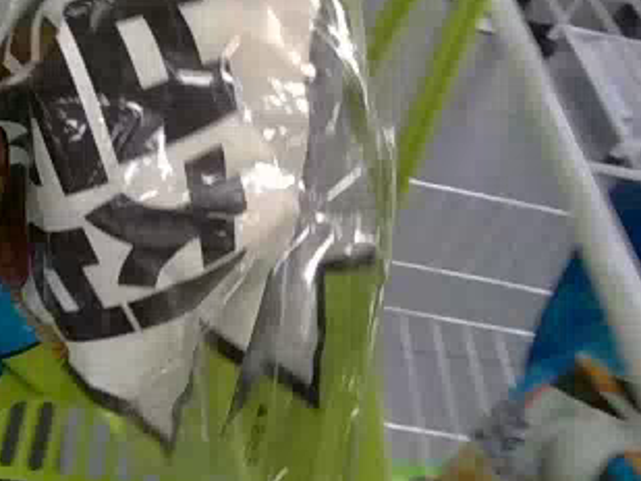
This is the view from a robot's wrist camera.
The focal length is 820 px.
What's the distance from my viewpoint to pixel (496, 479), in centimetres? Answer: Maybe 45.1 centimetres.
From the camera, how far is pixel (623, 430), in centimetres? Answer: About 40.5 centimetres from the camera.
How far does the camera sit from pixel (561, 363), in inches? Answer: 17.7 inches.
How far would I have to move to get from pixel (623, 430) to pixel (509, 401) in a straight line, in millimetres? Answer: approx 74 millimetres
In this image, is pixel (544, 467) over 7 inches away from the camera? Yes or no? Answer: yes
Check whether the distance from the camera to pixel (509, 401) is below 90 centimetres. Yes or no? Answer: yes
